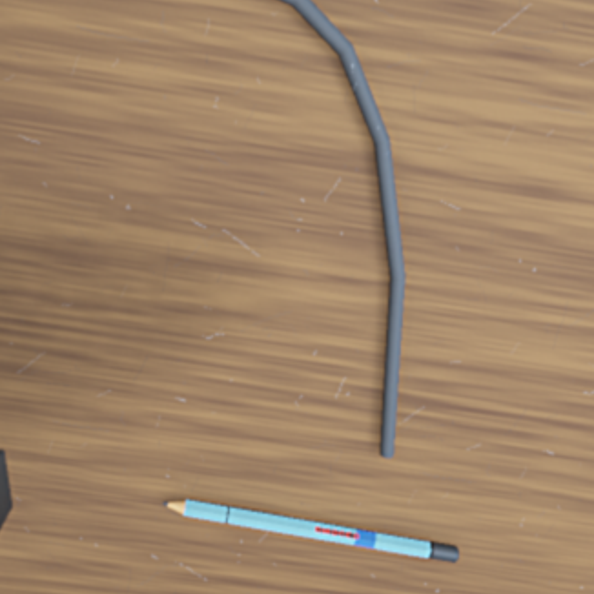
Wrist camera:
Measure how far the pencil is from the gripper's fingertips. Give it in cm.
19.9 centimetres.
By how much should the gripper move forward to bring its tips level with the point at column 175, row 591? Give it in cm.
15.3 centimetres.
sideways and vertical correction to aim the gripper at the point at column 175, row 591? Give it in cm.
Left by 5.3 centimetres; down by 17.4 centimetres.
